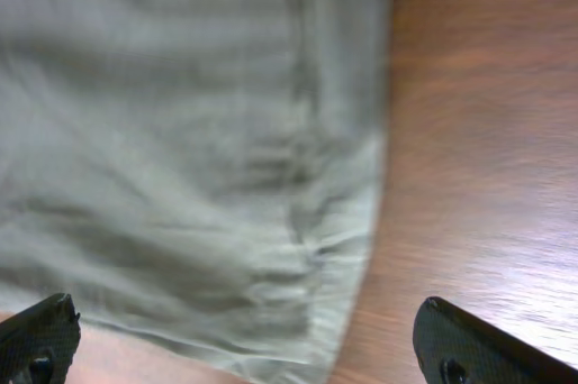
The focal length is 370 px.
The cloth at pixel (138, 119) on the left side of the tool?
yep
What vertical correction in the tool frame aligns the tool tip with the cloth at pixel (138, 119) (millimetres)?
24 up
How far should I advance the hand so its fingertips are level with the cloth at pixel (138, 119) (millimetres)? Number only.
103
